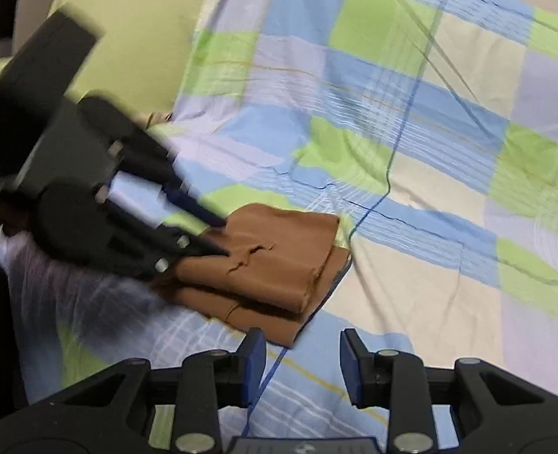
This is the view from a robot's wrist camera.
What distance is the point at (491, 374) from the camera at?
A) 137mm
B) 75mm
B)
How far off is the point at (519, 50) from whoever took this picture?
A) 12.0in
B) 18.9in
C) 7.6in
B)
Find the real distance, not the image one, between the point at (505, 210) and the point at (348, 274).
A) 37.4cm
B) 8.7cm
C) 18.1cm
A)
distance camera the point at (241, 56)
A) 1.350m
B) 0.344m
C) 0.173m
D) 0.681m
D)
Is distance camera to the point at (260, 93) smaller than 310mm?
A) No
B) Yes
A)
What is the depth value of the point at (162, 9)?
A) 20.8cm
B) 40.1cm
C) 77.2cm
C)
